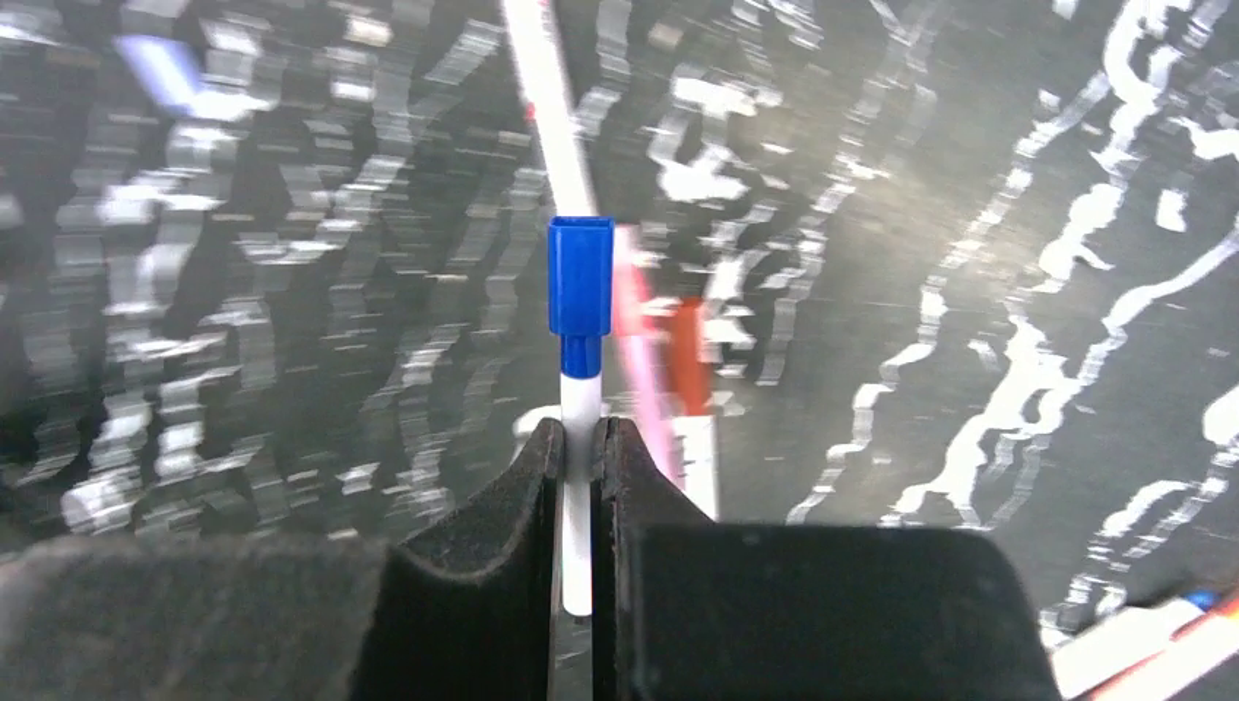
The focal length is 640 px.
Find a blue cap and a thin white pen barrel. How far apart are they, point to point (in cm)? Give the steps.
Blue cap: at (582, 234), depth ≈ 12.2 cm
Thin white pen barrel: at (579, 390), depth ≈ 13.5 cm
Difference across the image ≈ 3.1 cm
Depth difference = 13.5 − 12.2 = 1.3 cm
Straight-line distance = √(difference across the image² + depth difference²) = √(3.1² + 1.3²) = 3.4 cm
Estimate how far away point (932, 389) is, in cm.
21.2
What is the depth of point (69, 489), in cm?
33.9
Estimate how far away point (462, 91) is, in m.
0.228
